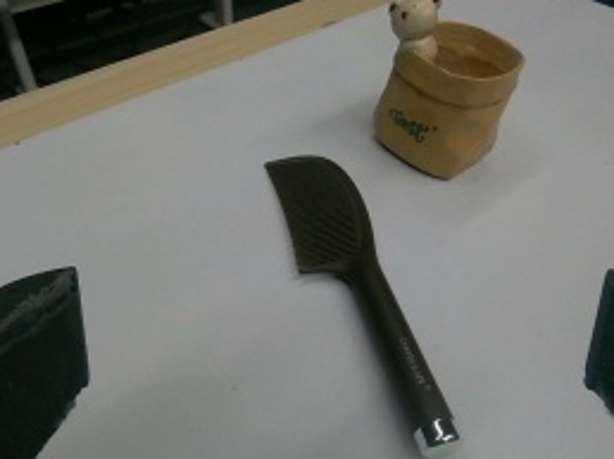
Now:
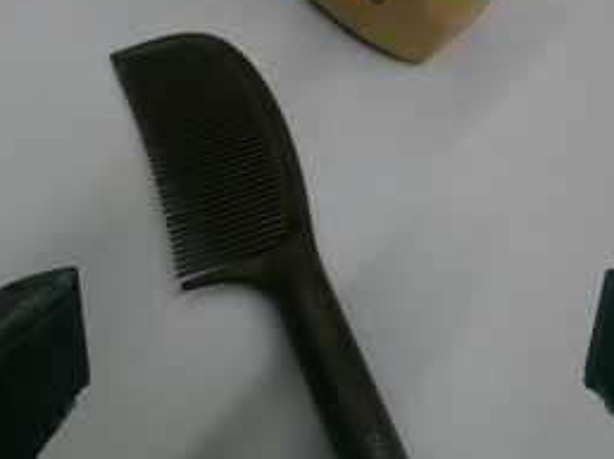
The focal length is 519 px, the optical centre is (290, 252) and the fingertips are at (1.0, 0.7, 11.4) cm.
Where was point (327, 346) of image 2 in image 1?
[381, 301]
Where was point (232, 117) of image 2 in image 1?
[330, 193]
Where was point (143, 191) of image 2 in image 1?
[280, 228]
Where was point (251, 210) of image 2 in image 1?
[340, 237]
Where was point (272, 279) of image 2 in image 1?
[350, 271]
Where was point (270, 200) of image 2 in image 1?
[350, 233]
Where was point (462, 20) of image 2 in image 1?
[472, 154]
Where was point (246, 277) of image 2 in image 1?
[335, 270]
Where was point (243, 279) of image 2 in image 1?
[333, 271]
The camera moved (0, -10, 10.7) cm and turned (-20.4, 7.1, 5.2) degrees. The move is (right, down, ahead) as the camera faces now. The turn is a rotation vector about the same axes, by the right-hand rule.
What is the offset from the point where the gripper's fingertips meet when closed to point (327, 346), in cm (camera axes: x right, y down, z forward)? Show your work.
In image 1: (381, 301)
Lens distortion: small
Without the rotation = (381, 301) rotated by (20.4, -7.1, -5.2) degrees = (313, 108)
Parallax in y = 108 - 346 = -238 px
Pixels from centre = 108 - 252 = -144 px
Depth = (focal length × move down - pixels from centre × move ahead) / parallax = (519 × (-10) - (-144) × 10.7) / (-238) = (-5190 - (-1540.8)) / (-238) = -3649.2 / (-238) = 15.3 cm
Right of the camera = (x - centre x) × depth / focal length = (327 - 290) × 15.3 / 519 = 1.1 cm
Down from the camera = (y - centre y) × depth / focal length = (346 - 252) × 15.3 / 519 = 2.8 cm
From the fingertips = (right, down, depth) - fingertips = (1.1, 2.8, 15.3) - (1.0, 0.7, 11.4) = (0.1, 2.1, 3.9) cm
Would the fingertips close on that exact spot? no
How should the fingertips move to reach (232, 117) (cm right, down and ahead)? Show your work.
In image 1: (330, 193)
Lens distortion: small
Without the rotation = (330, 193) rotated by (20.4, -7.1, -5.2) degrees = (251, -12)
Parallax in y = -12 - 117 = -129 px
Pixels from centre = -12 - 252 = -264 px
Depth = (focal length × move down - pixels from centre × move ahead) / parallax = (519 × (-10) - (-264) × 10.7) / (-129) = (-5190 - (-2824.8)) / (-129) = -2365.2 / (-129) = 18.3 cm
Right of the camera = (x - centre x) × depth / focal length = (232 - 290) × 18.3 / 519 = -2.0 cm
Down from the camera = (y - centre y) × depth / focal length = (117 - 252) × 18.3 / 519 = -4.8 cm
From the fingertips = (right, down, depth) - fingertips = (-2.0, -4.8, 18.3) - (1.0, 0.7, 11.4) = (-3.0, -5.5, 6.9) cm
Would the fingertips close on that exact spot? no
